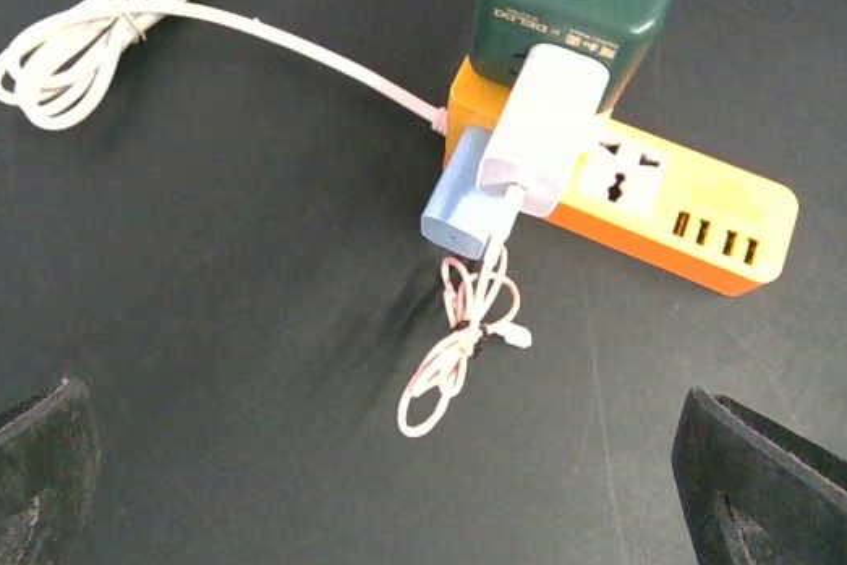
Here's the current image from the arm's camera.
If depth is the z coordinate along the optical axis, pointing away from the lens, is the depth of the rectangular orange plastic socket lower than that of the plug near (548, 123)?
=> No
Loading items starting from the right side of the image, is the rectangular orange plastic socket loaded before or after the plug?
=> Before
To stop the plug from being pushed sideways into the rectangular orange plastic socket, which side of the plug should a stopper go on, left or right, as the camera sees it?
=> Right
Making a collage where they overlap and the real depth order is kept, which of the plug or the rectangular orange plastic socket goes in front?
=> The plug
